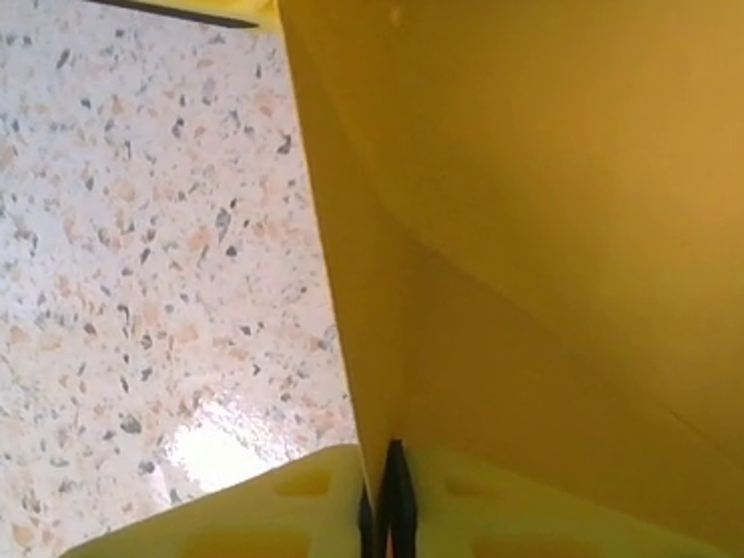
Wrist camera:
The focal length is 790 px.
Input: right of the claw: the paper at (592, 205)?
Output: Yes.
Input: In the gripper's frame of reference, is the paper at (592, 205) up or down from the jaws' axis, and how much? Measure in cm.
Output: up: 2.2
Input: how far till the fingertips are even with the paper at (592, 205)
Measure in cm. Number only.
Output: 3.1
